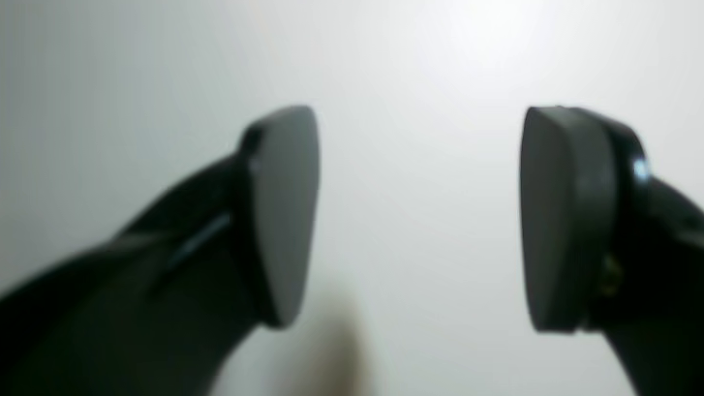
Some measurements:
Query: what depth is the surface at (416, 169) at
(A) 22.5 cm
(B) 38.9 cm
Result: A
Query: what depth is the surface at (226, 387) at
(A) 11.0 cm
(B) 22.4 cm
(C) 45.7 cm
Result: B
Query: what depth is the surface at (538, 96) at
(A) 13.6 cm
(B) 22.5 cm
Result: B
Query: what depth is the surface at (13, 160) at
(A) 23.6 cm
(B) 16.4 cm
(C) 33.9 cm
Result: A
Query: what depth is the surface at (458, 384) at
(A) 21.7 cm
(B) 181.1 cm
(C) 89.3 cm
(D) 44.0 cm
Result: A
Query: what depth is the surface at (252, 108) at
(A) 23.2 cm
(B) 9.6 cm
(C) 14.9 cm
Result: A
